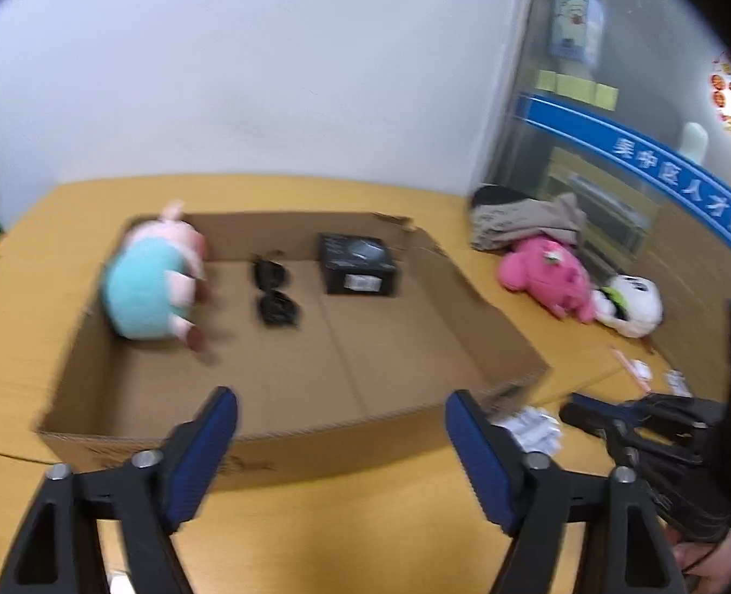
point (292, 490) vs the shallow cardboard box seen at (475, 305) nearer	point (292, 490)
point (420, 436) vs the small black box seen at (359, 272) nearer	point (420, 436)
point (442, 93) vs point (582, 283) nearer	point (582, 283)
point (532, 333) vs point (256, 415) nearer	point (256, 415)
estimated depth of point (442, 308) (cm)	47.1
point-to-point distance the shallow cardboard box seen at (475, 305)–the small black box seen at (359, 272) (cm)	15.9
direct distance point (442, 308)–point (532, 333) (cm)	17.7
